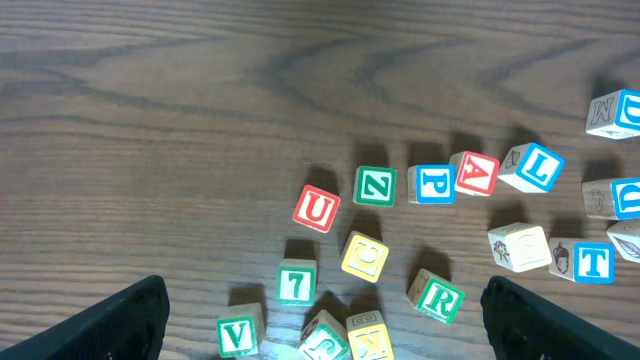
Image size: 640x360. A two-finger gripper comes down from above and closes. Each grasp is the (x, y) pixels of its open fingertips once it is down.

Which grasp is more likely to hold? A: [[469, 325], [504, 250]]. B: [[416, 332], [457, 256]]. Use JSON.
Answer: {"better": "B", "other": "misses"}

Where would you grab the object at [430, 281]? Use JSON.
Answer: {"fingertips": [[399, 269], [464, 311]]}

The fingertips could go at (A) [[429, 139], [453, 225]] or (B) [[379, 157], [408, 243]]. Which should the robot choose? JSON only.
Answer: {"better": "A", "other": "slips"}

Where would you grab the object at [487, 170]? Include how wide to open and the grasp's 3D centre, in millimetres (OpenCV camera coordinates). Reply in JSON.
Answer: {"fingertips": [[438, 146], [454, 212]], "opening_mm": 58, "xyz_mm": [106, -1, 277]}

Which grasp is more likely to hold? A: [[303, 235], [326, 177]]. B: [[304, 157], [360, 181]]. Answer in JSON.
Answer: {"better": "A", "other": "misses"}

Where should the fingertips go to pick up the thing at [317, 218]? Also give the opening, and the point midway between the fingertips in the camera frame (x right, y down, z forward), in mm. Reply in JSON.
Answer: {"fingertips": [[289, 196], [346, 218]], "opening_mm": 52, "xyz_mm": [-4, 23, 279]}

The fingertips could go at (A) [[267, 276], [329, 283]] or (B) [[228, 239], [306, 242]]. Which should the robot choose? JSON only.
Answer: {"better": "A", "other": "misses"}

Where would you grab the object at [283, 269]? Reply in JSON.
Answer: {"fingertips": [[268, 275], [329, 278]]}

